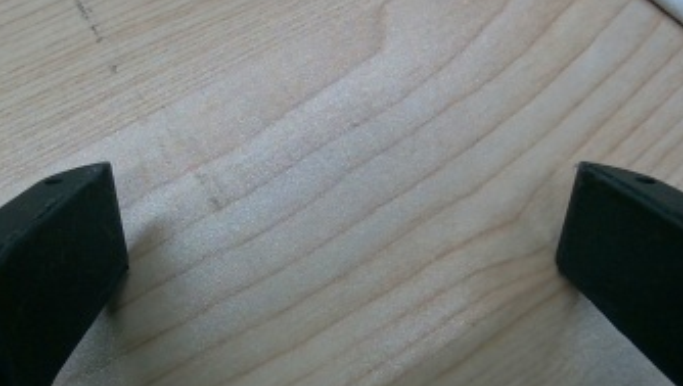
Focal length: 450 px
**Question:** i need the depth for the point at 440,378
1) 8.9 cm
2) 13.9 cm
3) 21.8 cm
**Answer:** 1)

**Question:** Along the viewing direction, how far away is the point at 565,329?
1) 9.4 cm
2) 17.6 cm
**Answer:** 1)

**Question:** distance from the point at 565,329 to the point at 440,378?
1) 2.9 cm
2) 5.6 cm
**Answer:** 1)

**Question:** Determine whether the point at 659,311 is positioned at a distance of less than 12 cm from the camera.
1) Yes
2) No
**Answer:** 1)

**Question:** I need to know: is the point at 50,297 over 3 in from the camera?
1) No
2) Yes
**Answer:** 1)

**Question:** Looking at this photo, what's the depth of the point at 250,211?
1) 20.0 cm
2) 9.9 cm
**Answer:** 2)

